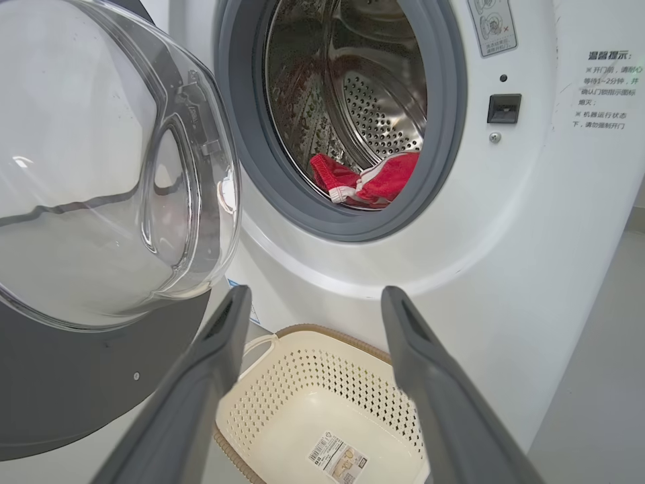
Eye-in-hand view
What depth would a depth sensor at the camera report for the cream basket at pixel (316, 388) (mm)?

612 mm.

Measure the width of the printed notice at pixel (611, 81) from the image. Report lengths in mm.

33 mm.

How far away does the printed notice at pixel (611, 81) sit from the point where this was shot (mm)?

194 mm.

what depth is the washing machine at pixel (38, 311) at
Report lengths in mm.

230 mm.

